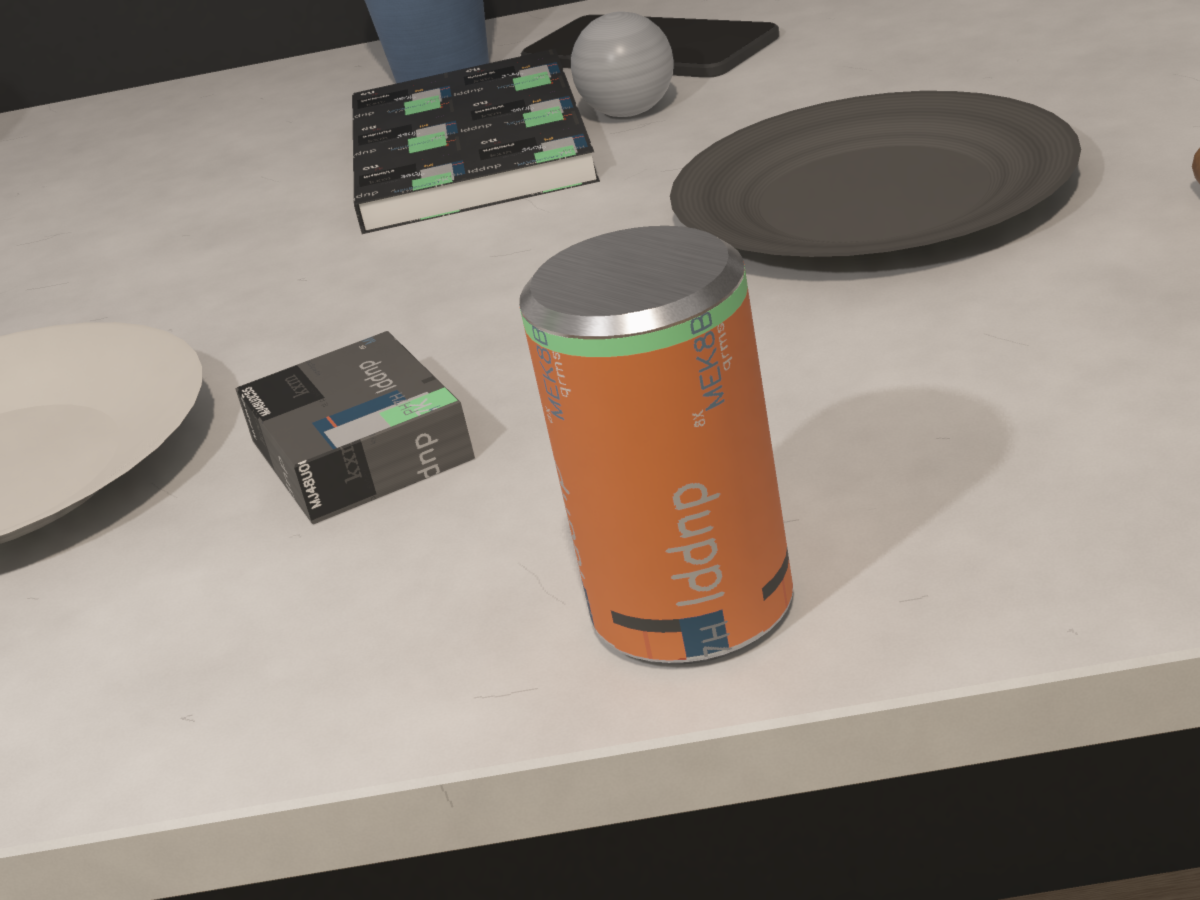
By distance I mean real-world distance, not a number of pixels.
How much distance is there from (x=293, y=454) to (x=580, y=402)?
0.613 ft

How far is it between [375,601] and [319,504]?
0.064 meters

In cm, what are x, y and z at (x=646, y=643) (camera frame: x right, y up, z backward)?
(1.4, -5.9, -52.5)

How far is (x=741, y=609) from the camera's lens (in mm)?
520

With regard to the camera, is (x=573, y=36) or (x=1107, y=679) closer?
(x=1107, y=679)

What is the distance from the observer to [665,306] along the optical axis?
1.541ft

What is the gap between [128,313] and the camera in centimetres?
84.9

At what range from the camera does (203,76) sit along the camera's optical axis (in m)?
1.182

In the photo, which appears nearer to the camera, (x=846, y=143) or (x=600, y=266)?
(x=600, y=266)

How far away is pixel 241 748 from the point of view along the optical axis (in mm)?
535

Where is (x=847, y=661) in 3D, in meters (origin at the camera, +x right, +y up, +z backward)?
(0.075, -0.064, -0.518)

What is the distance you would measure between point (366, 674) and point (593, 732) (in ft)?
0.287

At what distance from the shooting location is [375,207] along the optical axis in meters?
0.878

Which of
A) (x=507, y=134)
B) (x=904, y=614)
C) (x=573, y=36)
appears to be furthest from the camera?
(x=573, y=36)

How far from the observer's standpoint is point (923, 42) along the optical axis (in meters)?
0.977

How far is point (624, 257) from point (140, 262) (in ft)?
1.561

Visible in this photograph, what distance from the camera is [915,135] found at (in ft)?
2.767
